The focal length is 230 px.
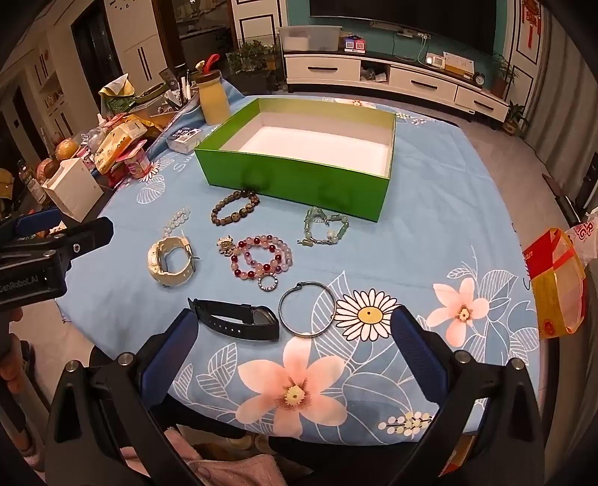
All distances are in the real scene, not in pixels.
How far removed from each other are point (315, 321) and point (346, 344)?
0.132ft

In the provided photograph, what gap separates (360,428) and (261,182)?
0.322 m

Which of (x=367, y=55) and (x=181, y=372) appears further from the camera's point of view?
(x=367, y=55)

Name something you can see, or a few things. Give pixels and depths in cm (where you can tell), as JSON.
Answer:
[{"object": "empty green box", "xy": [291, 175], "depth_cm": 28.2}, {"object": "metal bangle", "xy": [307, 313]}, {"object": "clear bead bracelet", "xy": [176, 220]}, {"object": "ring pendant", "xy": [268, 280]}, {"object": "brown bead bracelet", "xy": [234, 212]}, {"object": "green stone bracelet", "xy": [324, 230]}]

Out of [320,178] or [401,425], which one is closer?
[401,425]

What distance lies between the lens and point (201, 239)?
0.973 ft

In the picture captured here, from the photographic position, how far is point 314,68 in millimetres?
1453

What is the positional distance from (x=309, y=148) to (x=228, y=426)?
1.418 ft

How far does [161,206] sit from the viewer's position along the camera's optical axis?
346mm

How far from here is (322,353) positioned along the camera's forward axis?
20.7 centimetres

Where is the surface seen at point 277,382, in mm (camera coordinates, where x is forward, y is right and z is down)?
(192, -17, 134)

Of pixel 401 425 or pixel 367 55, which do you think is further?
pixel 367 55

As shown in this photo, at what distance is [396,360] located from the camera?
193mm

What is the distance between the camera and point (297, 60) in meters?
1.411

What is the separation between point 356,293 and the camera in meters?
0.240

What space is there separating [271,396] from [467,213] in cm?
37.1

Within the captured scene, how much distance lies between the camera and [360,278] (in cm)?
24.9

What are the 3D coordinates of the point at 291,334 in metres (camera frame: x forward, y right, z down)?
(0.220, -0.004, 0.092)
